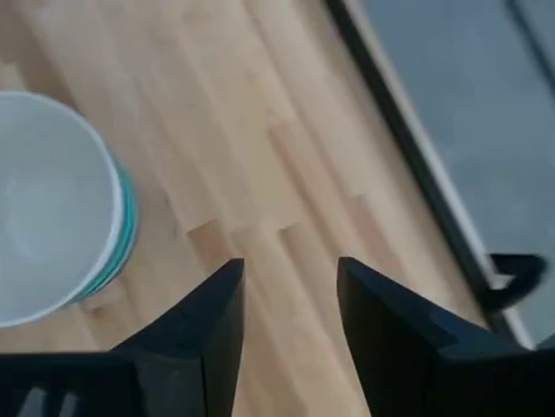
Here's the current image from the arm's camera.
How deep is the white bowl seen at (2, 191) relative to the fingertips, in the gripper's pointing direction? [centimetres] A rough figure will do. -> 17 cm along the approach axis.
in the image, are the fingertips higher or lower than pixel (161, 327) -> The fingertips are higher in the image.
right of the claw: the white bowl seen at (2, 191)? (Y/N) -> N
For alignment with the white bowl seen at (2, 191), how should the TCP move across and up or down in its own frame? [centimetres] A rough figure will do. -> It's 20 cm to the left and 3 cm down in the gripper's frame.
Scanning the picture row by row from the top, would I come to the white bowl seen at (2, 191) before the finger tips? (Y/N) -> Y.
